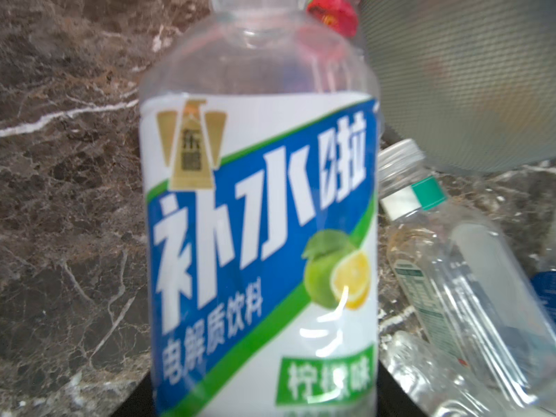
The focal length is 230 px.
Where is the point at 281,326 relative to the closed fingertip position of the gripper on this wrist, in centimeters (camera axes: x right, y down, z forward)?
(0.7, -2.4, -4.3)

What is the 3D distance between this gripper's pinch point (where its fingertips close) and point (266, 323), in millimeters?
49

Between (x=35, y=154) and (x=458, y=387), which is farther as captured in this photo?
(x=35, y=154)

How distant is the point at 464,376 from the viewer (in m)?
0.15

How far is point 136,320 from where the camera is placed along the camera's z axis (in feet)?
0.56

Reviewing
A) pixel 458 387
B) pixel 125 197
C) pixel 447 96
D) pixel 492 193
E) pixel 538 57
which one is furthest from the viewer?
pixel 492 193

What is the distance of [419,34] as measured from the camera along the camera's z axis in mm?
151

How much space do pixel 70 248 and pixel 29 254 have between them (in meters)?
0.03

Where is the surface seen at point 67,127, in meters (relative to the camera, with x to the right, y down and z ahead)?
(-0.177, -0.063, 0.185)

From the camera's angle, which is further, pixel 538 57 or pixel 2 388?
pixel 2 388

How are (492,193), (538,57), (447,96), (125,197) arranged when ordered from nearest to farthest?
(538,57), (447,96), (125,197), (492,193)

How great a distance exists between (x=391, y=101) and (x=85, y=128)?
25.7 centimetres

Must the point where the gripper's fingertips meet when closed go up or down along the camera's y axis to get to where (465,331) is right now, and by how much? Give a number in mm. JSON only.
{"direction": "down", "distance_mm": 22}

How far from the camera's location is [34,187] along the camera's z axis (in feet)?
0.57

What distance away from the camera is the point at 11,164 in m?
0.17

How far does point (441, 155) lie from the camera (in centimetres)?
20.7

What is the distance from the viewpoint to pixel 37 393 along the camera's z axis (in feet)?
0.51

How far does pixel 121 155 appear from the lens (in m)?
0.19

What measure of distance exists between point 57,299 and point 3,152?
0.12 metres

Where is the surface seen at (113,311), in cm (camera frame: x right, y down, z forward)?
(-12.2, 7.1, 16.9)

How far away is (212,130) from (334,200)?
0.03 m

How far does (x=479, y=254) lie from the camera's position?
153 mm

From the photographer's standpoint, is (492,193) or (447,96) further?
(492,193)

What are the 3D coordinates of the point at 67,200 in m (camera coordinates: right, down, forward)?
(-0.167, -0.006, 0.176)

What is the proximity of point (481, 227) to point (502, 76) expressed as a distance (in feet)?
0.27

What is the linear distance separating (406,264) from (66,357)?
24.9cm

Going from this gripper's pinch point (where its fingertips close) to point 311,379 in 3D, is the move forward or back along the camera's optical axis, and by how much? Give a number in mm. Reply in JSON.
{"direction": "back", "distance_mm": 43}
